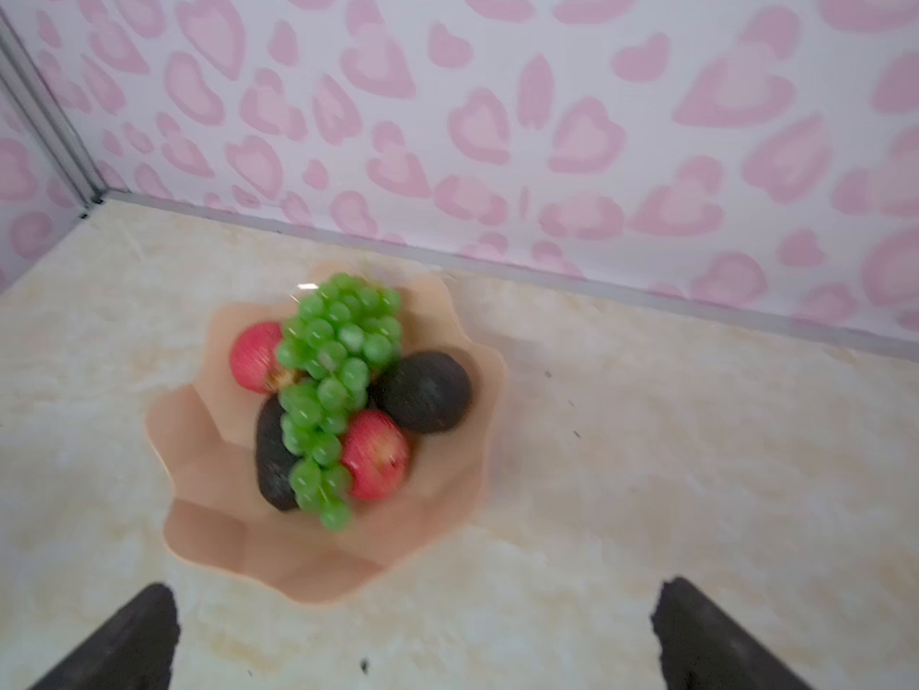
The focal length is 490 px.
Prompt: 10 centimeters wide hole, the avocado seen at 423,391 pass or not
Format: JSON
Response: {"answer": true}

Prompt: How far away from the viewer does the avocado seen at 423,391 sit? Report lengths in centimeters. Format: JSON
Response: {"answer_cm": 32.3}

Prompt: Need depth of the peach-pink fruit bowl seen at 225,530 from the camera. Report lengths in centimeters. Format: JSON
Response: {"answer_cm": 31.6}

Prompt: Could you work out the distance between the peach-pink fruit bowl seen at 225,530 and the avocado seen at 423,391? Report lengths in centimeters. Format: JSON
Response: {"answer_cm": 15.4}

